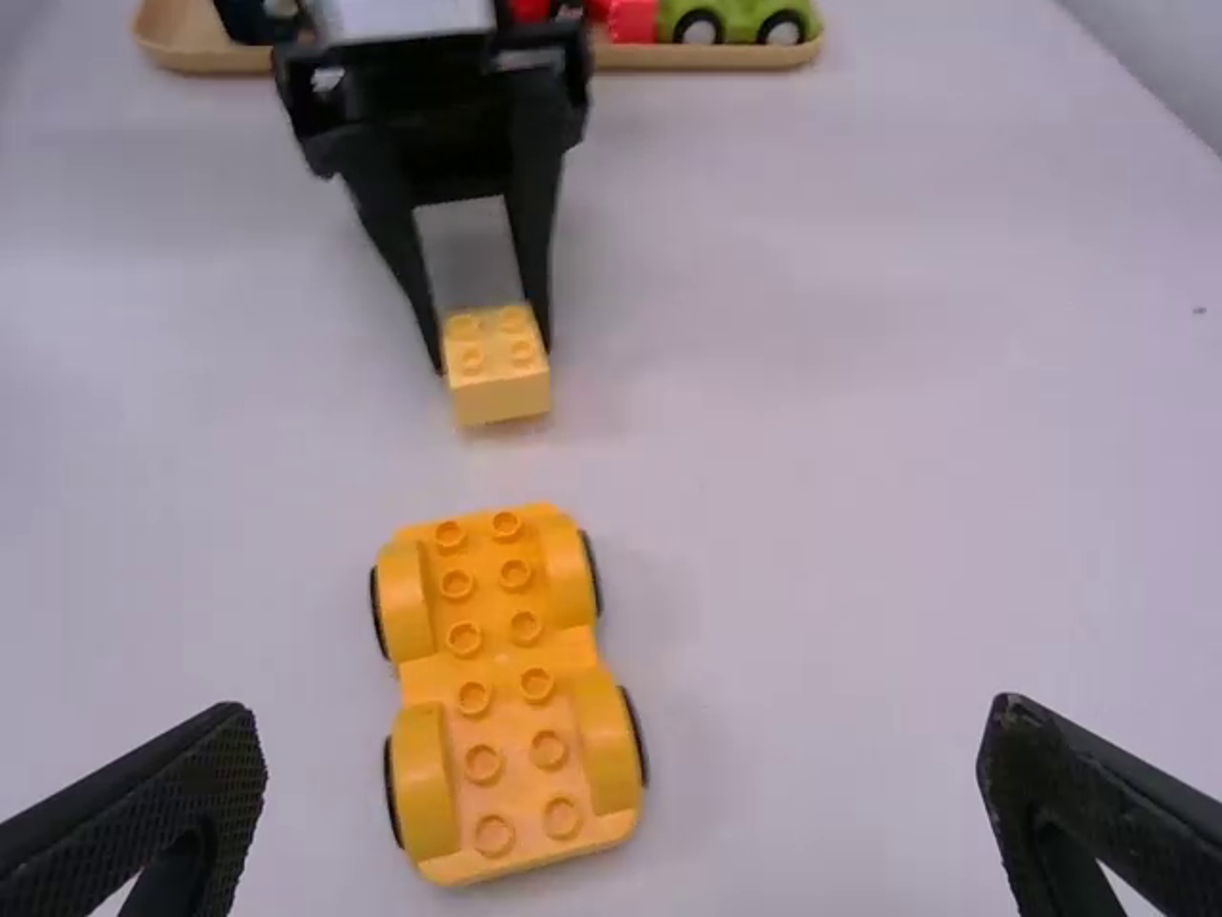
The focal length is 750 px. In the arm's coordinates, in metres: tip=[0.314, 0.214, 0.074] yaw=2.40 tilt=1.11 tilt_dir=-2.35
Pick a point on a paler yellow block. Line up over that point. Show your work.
Paler yellow block: at (493, 354)
Spot straight below the gripper: (585, 883)
Gap right in the picture ~ -0.035 m
Gap up in the picture ~ 0.149 m
Picture right, in the arm's axes = (cos(yaw), sin(yaw)) = (cos(2.40), sin(2.40)) = (-0.737, 0.675)
Picture up, in the arm's axes = (-sin(yaw), cos(yaw)) = (-0.675, -0.737)
Move = gap right * picture right + gap up * picture up = -0.035 * (-0.737, 0.675) + 0.149 * (-0.675, -0.737) = (-0.075, -0.133) m
Goal = tip + move = (0.314, 0.214) + (-0.075, -0.133) = (0.239, 0.081) m
Length of the move = sqrt((-0.075)**2 + (-0.133)**2) = 0.153 m
Already lined up (within 0.02 m)? 0.153 >= 0.02, so no
